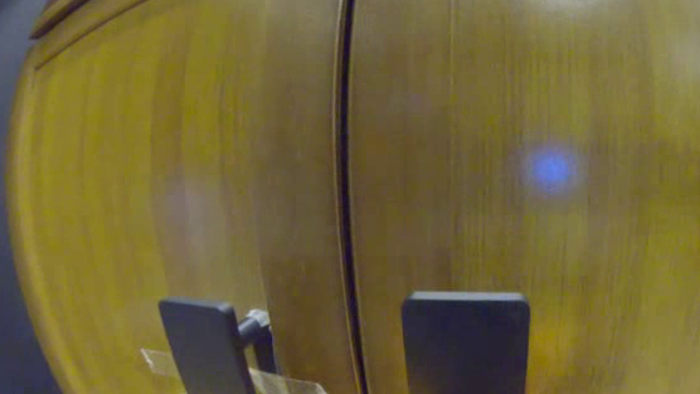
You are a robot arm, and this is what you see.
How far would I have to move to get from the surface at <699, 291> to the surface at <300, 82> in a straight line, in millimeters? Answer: 155 millimetres.
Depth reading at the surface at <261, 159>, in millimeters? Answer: 140 millimetres.
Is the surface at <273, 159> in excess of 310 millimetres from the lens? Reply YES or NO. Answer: NO.
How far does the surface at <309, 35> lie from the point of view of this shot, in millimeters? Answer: 130 millimetres.
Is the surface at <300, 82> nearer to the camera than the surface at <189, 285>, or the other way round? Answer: The surface at <300, 82>.
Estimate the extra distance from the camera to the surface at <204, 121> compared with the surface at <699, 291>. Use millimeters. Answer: 59 millimetres.
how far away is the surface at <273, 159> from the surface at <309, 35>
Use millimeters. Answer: 50 millimetres.
